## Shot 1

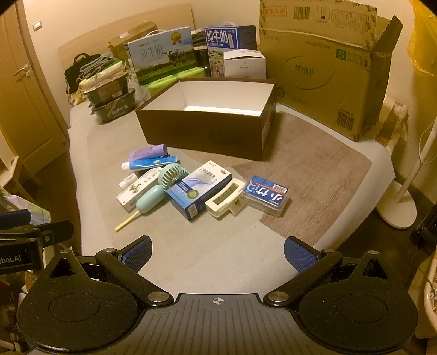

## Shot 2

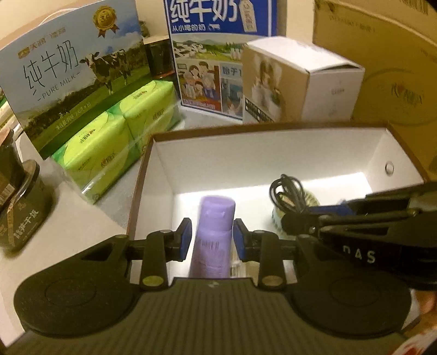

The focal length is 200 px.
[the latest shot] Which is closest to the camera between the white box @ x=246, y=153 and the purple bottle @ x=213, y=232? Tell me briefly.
Going with the purple bottle.
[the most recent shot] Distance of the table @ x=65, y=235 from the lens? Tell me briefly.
10.4 inches from the camera.
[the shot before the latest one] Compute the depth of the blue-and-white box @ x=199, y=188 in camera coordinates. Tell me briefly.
Depth: 15.1 inches.
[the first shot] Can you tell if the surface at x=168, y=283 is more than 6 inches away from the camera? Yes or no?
yes
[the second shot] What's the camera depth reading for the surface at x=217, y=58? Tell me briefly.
Maybe 13.5 inches.
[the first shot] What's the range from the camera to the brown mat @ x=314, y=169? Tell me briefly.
Maybe 17.1 inches.
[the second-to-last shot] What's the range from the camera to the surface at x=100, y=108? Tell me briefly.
27.4 inches.
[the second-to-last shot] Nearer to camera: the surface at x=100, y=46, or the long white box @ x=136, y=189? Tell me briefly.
Should be the long white box @ x=136, y=189.
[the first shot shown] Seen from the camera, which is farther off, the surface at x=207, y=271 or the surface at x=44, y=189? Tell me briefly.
Probably the surface at x=44, y=189.
